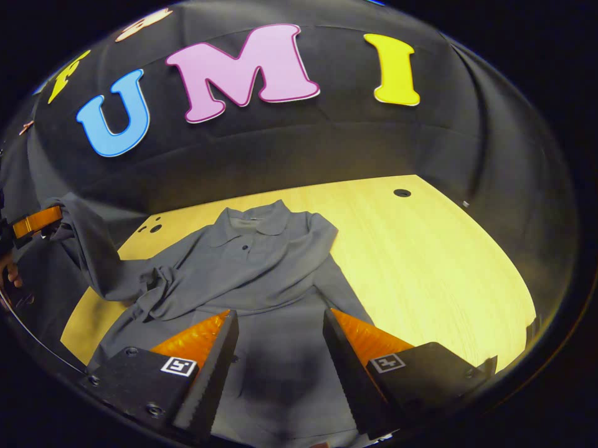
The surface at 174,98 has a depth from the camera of 35.6 cm.
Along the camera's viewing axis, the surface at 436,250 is 33.5 cm out.
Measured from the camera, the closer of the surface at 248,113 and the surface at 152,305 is the surface at 152,305.
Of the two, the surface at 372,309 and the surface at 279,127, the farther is the surface at 279,127.
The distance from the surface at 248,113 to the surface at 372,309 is 56.1 cm.
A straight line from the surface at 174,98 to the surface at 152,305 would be 57.0 cm long.
